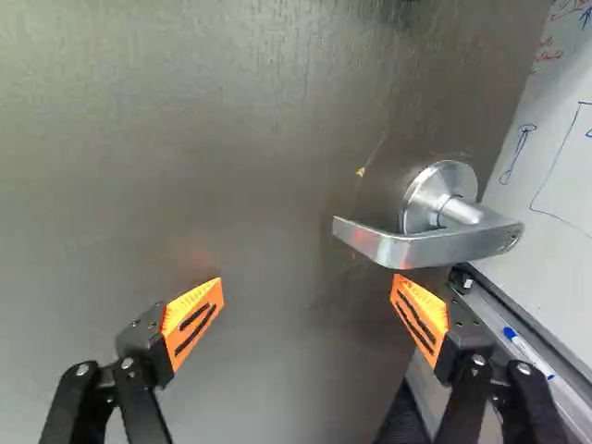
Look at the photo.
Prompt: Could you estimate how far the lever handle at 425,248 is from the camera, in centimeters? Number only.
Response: 14.3

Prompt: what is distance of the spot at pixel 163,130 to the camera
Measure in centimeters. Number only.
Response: 12.9

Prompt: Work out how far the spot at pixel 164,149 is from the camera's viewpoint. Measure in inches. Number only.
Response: 5.2

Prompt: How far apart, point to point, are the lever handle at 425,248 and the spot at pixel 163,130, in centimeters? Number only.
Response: 17.6

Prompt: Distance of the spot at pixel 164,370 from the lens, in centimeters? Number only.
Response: 11.2

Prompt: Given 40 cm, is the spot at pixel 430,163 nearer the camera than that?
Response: Yep.

